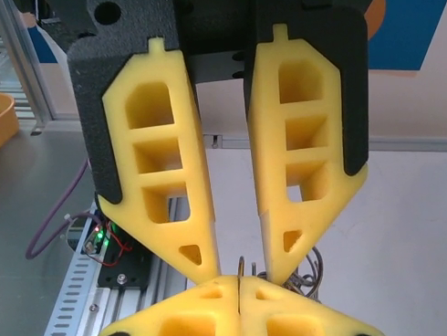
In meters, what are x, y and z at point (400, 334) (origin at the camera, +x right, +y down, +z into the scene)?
(0.229, 0.216, 0.455)

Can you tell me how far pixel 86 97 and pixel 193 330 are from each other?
5.7 centimetres

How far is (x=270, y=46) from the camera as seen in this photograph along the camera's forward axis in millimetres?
84

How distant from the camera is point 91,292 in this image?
1.632 ft

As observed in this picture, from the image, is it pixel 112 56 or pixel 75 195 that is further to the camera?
pixel 75 195

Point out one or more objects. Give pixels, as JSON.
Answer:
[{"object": "keyring", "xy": [243, 266]}]

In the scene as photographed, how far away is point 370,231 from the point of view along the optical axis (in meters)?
0.576

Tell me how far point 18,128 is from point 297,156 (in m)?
0.797

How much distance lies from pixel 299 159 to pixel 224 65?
58 mm

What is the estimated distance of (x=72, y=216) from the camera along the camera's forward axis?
58.2 cm

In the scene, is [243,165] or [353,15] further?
[243,165]

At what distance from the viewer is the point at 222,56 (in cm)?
12.3

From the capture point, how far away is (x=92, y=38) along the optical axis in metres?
0.084

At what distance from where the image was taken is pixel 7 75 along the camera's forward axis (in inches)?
36.75

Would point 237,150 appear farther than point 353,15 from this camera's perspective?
Yes

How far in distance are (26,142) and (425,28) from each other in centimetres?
81.0

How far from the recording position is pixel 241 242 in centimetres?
56.2

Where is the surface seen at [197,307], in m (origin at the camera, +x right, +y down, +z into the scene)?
(-0.005, 0.029, 0.073)
